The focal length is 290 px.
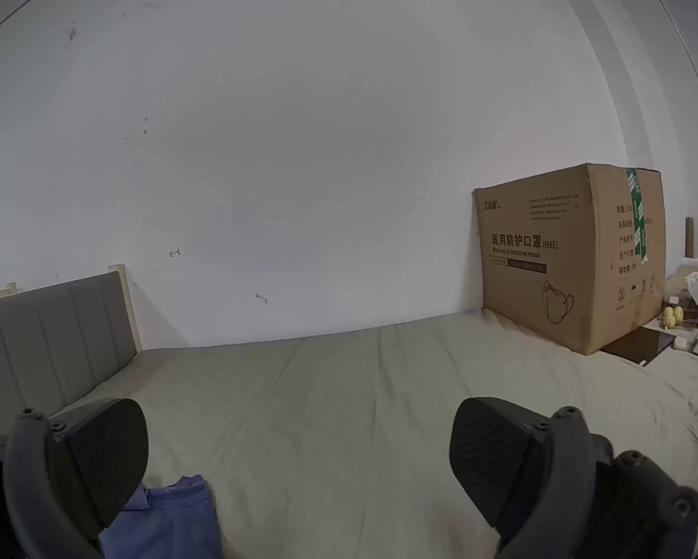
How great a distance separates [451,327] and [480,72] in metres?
1.165

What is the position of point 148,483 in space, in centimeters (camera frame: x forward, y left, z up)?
(34.5, 32.7, -37.1)

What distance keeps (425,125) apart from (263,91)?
67.8 centimetres

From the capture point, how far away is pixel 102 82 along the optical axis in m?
0.816

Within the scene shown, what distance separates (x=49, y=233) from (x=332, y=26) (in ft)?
5.503

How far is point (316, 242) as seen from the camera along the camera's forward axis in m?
1.094

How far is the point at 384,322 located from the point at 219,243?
72.6 centimetres

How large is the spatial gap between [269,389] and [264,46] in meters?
1.306

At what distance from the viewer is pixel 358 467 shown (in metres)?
0.432

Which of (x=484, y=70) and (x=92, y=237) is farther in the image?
(x=484, y=70)

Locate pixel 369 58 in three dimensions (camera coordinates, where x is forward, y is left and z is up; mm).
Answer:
(1011, -126, 930)

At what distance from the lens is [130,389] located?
68.0 centimetres

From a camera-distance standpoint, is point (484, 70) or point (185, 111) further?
point (484, 70)

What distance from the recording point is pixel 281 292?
1.103 metres

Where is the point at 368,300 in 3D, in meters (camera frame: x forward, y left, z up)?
(1.157, -0.080, -0.084)

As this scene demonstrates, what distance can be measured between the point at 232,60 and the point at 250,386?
125.2cm

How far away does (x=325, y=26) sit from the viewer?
95.9cm

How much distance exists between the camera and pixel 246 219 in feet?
3.417

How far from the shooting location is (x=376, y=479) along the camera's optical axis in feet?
1.320

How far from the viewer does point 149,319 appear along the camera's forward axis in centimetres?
103.5
